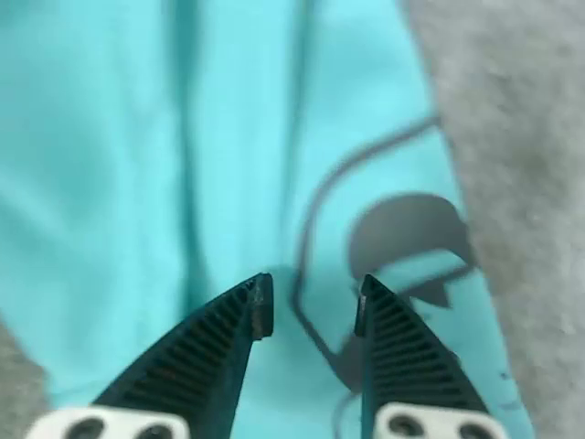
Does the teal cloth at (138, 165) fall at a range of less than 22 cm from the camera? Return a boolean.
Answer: true
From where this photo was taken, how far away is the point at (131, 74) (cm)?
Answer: 13.8 cm
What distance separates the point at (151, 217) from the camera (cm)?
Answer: 14.5 cm
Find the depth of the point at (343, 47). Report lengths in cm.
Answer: 12.9 cm
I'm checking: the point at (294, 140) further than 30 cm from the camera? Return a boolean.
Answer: false
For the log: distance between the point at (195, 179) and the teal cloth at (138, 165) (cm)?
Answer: 2.0 cm
